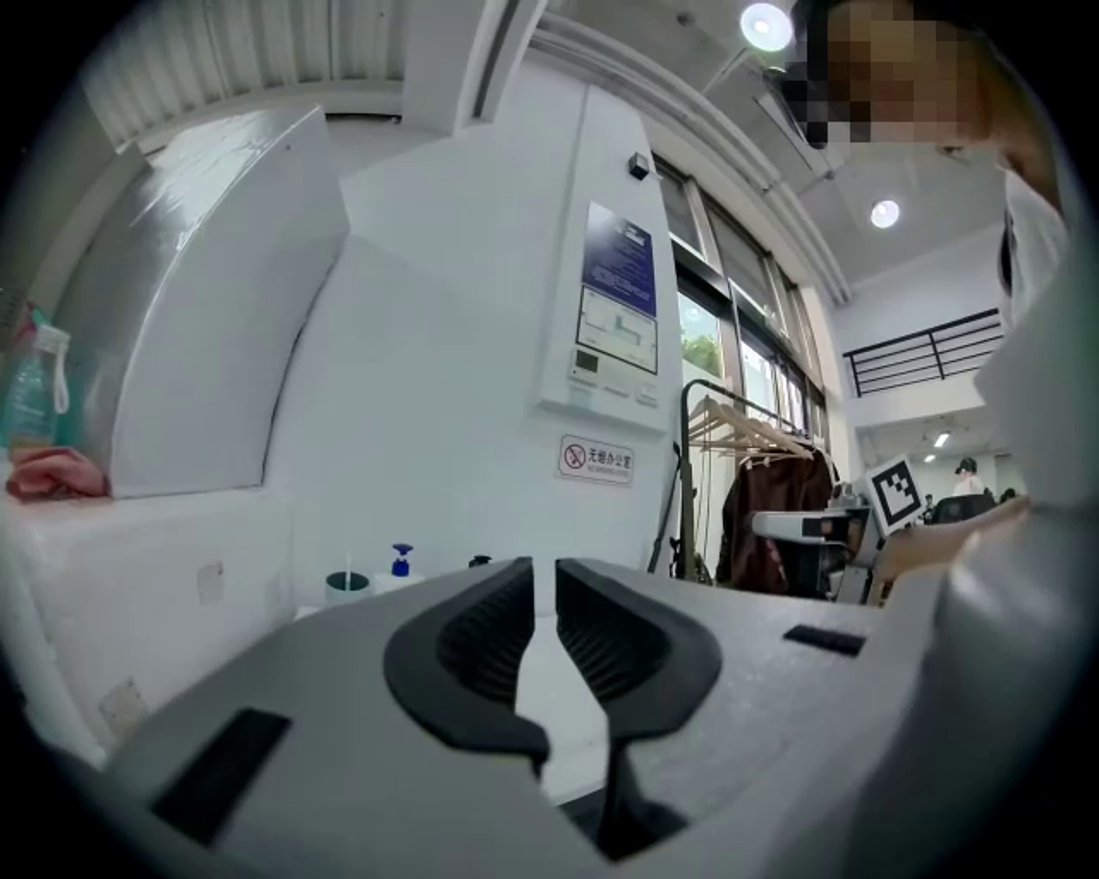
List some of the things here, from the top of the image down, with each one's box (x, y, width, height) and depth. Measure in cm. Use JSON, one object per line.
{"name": "blue and white poster", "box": [577, 203, 81, 171], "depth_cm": 76.0}
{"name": "black clothes rack", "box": [680, 379, 129, 203], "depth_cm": 64.8}
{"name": "no smoking sign", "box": [558, 434, 77, 52], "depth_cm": 70.8}
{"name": "brown jacket", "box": [714, 450, 119, 144], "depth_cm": 91.8}

